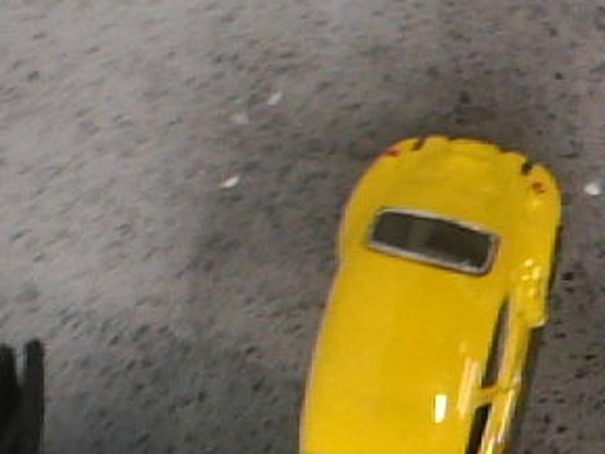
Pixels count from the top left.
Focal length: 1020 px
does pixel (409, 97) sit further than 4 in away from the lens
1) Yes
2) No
1
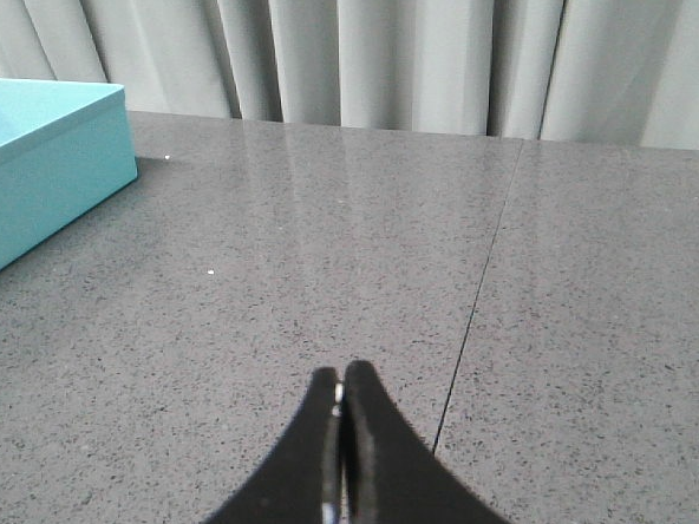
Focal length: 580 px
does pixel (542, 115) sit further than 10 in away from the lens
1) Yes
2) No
1
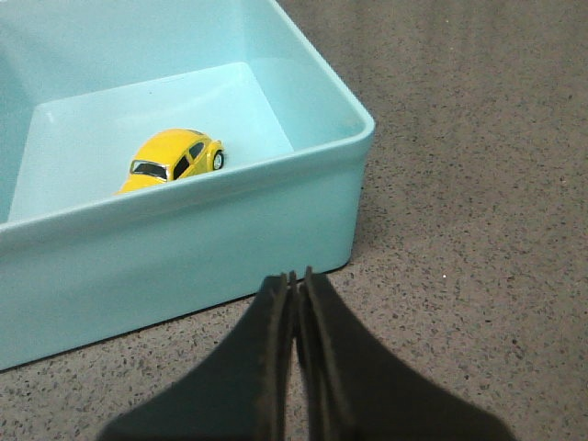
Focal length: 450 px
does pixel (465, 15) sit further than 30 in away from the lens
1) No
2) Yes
1
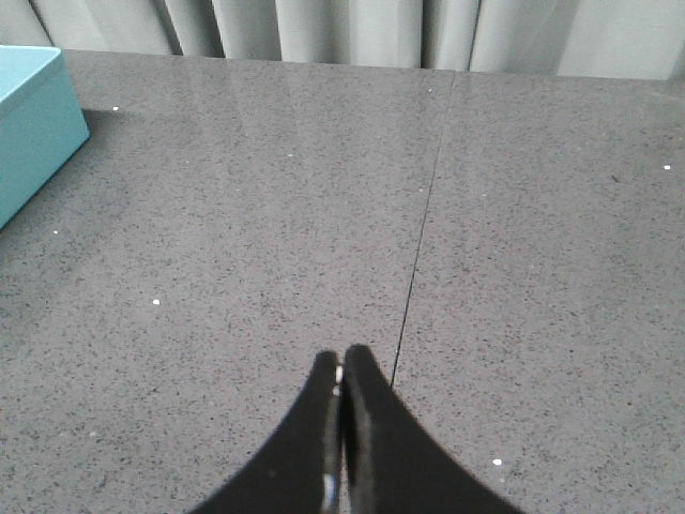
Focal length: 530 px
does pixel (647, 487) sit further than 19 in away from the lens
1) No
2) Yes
1
